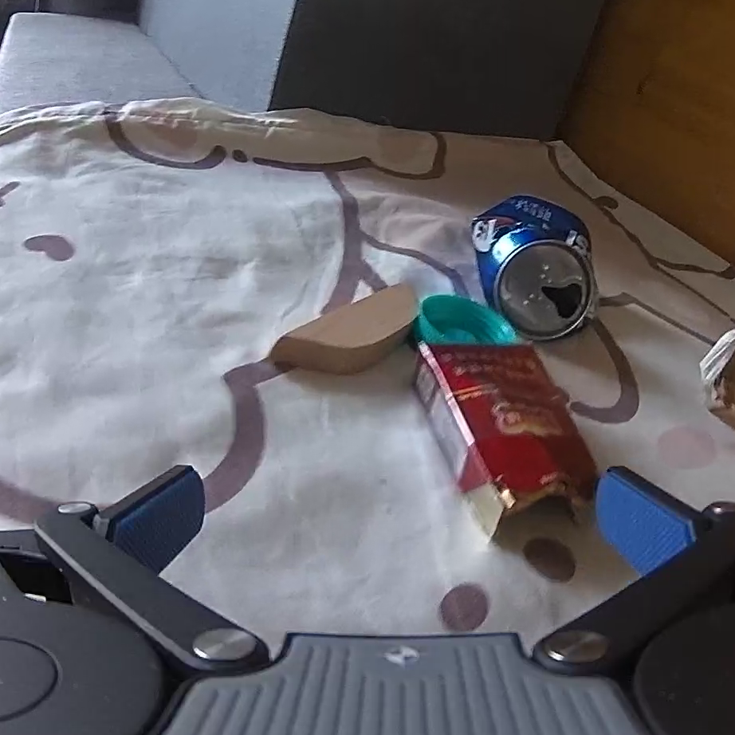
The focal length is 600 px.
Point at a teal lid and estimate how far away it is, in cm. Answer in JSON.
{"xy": [458, 320], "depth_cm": 30.3}
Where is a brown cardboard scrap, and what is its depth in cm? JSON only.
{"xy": [351, 333], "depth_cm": 25.3}
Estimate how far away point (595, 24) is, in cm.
56.7
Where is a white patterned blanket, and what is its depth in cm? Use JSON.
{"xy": [123, 269], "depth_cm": 25.9}
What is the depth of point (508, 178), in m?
0.56
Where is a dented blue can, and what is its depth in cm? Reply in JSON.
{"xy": [534, 277], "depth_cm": 30.9}
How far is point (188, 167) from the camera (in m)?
0.37
